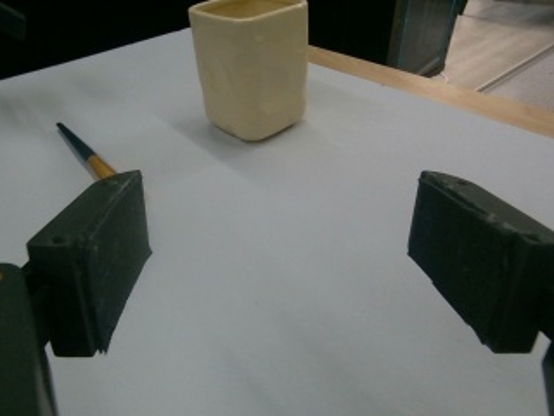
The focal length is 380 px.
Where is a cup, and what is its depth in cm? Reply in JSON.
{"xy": [250, 32], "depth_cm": 28.7}
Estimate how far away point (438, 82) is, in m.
0.488
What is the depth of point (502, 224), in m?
0.072
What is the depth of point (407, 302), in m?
0.212
